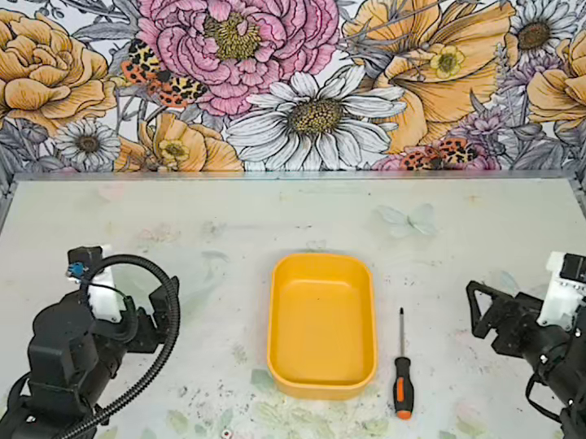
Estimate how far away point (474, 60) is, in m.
1.079
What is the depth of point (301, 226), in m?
1.162
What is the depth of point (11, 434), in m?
0.588
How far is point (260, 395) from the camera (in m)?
0.939
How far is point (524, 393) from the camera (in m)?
0.730
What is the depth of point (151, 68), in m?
1.095
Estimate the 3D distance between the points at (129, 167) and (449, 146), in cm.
65.3
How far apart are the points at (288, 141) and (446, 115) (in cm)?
30.5
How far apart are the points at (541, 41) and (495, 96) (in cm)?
12.2
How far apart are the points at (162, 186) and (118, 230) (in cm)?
13.6
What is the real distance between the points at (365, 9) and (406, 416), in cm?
64.6
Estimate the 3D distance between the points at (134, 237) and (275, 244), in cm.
26.0
